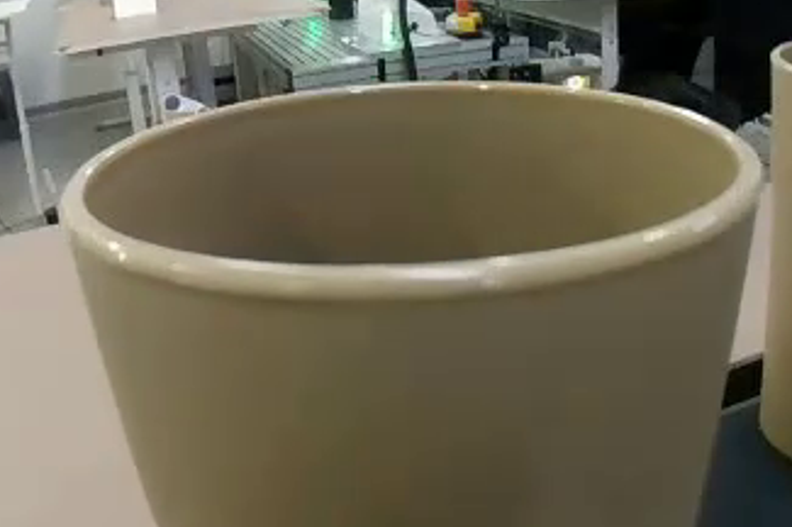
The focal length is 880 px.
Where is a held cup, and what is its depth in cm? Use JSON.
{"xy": [413, 420], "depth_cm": 6.6}
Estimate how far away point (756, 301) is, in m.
0.461
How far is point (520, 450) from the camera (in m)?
0.069
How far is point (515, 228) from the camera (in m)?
0.127
